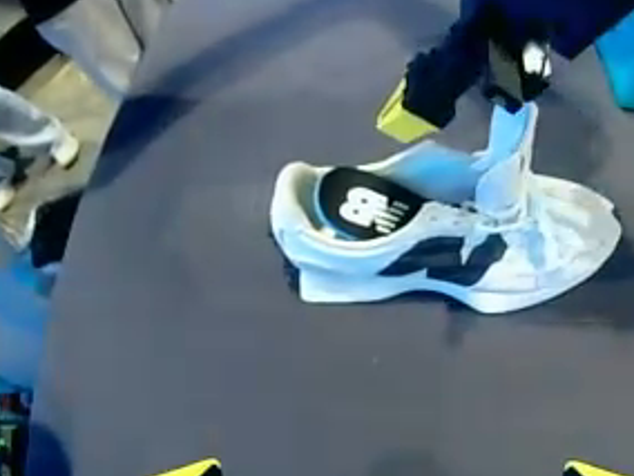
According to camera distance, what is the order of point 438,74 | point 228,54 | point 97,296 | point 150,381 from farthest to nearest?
point 228,54, point 97,296, point 150,381, point 438,74

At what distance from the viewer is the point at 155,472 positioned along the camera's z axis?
1.185 ft

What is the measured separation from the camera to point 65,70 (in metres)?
2.13

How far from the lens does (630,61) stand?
42.2 centimetres

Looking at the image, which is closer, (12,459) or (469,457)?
(469,457)

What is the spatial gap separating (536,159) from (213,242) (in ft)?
1.10

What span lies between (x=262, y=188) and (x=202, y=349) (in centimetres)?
17.2

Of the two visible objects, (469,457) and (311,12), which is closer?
(469,457)

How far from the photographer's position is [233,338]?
0.41 m

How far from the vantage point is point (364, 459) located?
0.34 meters

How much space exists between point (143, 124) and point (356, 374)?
0.42 meters

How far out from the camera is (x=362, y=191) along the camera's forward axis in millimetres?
350

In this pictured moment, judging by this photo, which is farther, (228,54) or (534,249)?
(228,54)

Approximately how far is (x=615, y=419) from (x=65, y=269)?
57.5 centimetres

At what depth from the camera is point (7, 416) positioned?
87.2 cm

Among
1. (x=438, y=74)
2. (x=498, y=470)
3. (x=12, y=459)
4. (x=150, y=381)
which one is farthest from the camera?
(x=12, y=459)

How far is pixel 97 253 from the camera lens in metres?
0.49

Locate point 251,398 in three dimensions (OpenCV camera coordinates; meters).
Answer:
(-0.058, 0.133, 0.378)

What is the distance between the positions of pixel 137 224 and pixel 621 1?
477 millimetres

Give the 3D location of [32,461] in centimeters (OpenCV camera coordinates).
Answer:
(-30.8, 21.3, 38.5)

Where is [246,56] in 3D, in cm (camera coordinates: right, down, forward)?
(-10.0, -24.3, 59.8)

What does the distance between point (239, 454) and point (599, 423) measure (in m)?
0.30

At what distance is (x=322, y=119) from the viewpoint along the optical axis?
0.51 m
